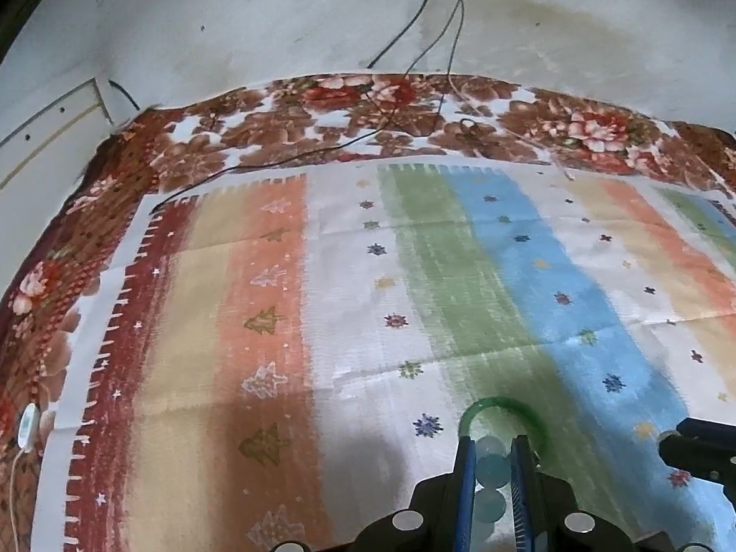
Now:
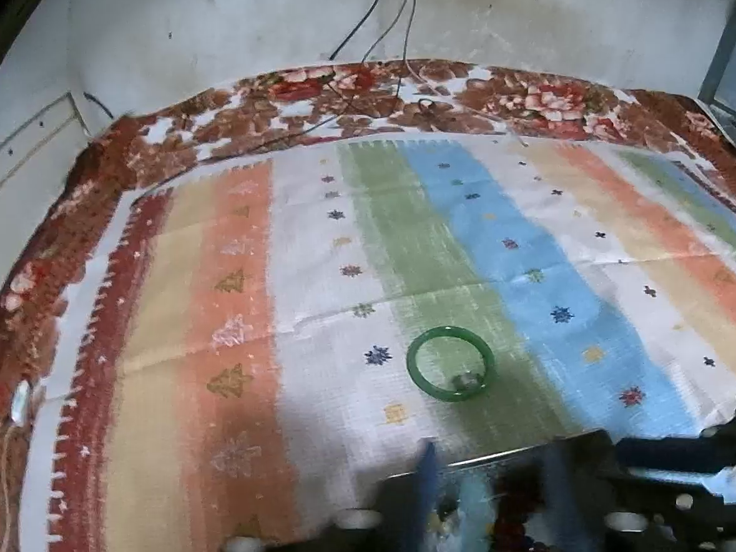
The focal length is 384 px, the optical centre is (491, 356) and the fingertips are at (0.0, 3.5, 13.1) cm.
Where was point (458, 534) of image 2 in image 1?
out of view
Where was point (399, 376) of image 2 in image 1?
[451, 453]
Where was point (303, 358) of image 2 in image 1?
[346, 423]
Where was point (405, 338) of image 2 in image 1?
[457, 407]
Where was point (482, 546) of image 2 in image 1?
out of view
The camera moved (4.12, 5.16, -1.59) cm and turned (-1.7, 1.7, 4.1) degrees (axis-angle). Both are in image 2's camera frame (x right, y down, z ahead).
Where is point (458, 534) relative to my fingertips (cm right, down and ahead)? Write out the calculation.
Same point in image 1: out of view, so can't triangulate
Depth ≈ 23.1 cm
Right of the camera ≈ -2.2 cm
Down from the camera ≈ 11.6 cm
From the fingertips = (right, down, depth) − fingertips = (-2.2, 11.6, 23.1) − (0.0, 3.5, 13.1) = (-2.2, 8.1, 10.0) cm
Between the fingers? no
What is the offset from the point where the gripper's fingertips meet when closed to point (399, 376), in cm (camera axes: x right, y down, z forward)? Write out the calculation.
Same point in image 1: (451, 453)
Lens distortion: small
With the camera's turn undone = (451, 453) rotated by (1.7, -1.7, -4.1) degrees = (446, 444)
Parallax in y = 444 − 376 = 68 px
Pixels from centre = 444 − 356 = 88 px
Depth = (focal length × move down − pixels from centre × move ahead) ÷ parallax = (384 × 5.16 − 88 × (-1.59)) ÷ 68 = (1981.44 − (-139.92)) ÷ 68 = 2121.36 ÷ 68 = 31.2 cm
Right of the camera ≈ -7.7 cm
Down from the camera ≈ 1.7 cm
From the fingertips = (right, down, depth) − fingertips = (-7.7, 1.7, 31.2) − (0.0, 3.5, 13.1) = (-7.7, -1.8, 18.1) cm
Between the fingers? no
